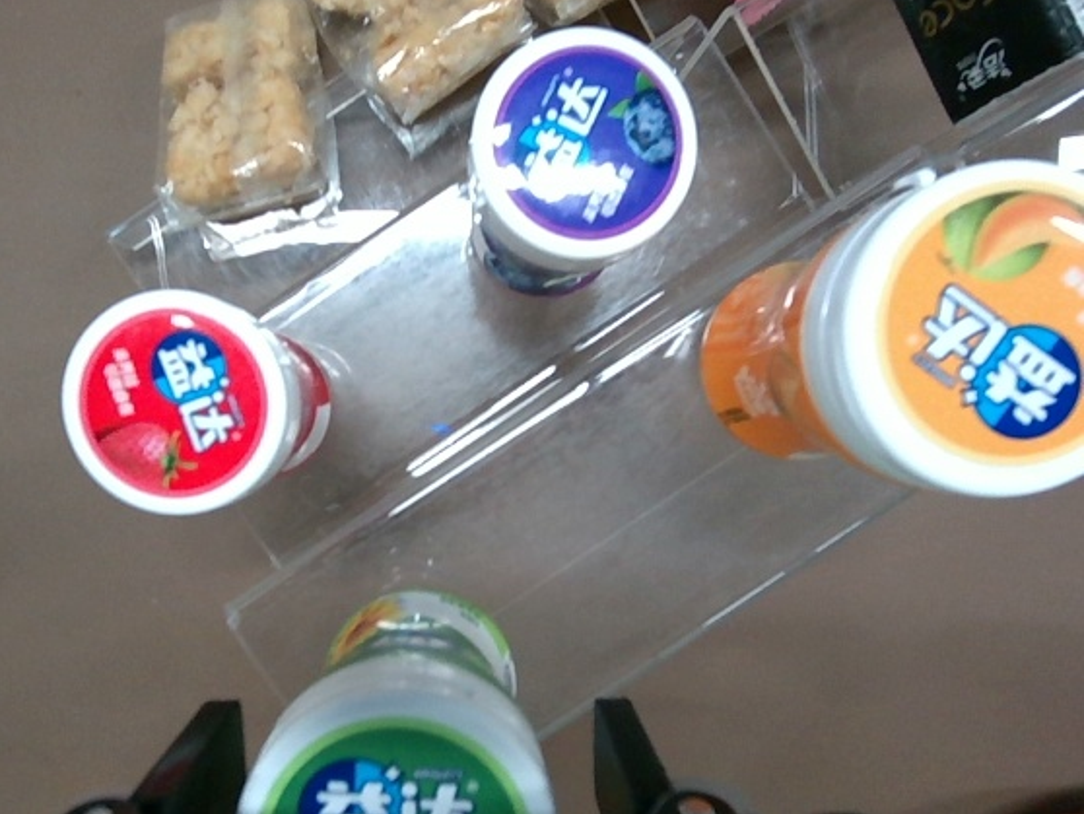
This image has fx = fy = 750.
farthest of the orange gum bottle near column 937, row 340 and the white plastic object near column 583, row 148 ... white plastic object
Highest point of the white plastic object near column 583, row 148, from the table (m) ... 0.172
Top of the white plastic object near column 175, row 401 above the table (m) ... 0.171
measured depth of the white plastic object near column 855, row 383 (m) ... 0.120
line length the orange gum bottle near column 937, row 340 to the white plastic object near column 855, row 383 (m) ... 0.014
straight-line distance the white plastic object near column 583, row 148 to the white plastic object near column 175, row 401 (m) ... 0.114
